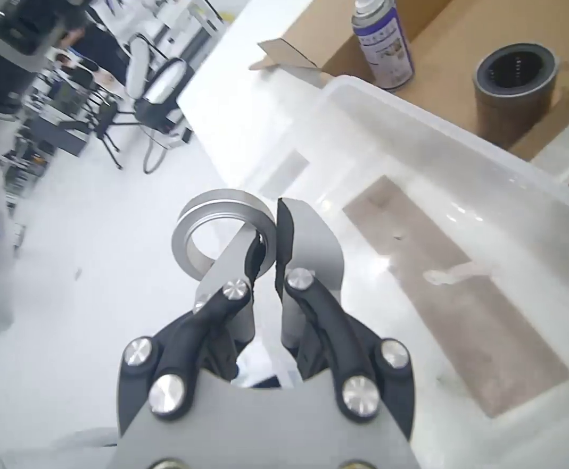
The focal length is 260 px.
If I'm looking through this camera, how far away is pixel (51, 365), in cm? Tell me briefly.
The estimated depth of pixel (51, 365) from the camera is 220.3 cm.
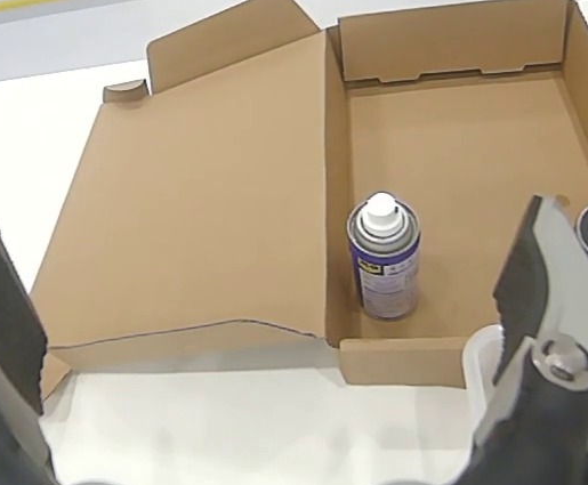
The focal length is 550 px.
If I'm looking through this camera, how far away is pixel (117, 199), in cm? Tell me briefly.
The estimated depth of pixel (117, 199) from the camera is 49.4 cm.
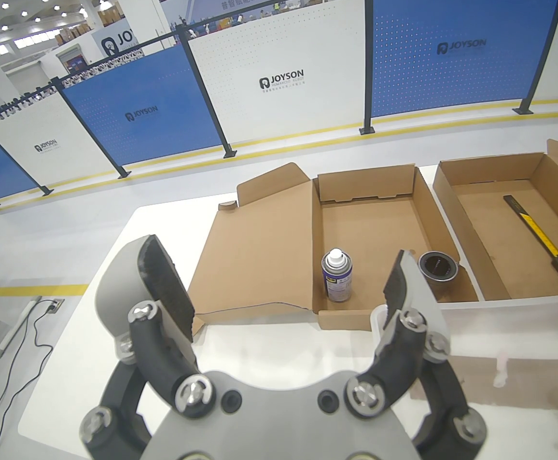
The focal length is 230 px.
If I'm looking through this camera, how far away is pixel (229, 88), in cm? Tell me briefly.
The estimated depth of pixel (229, 88) from the camera is 216.2 cm.
